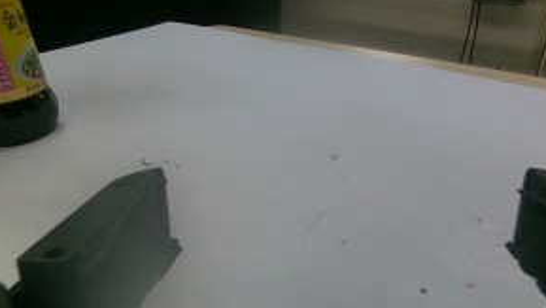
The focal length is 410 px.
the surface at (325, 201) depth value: 24.2 centimeters
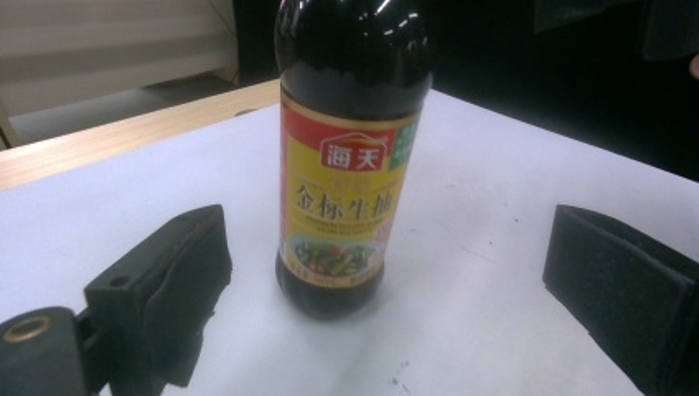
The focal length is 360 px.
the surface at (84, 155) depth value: 34.0 centimeters
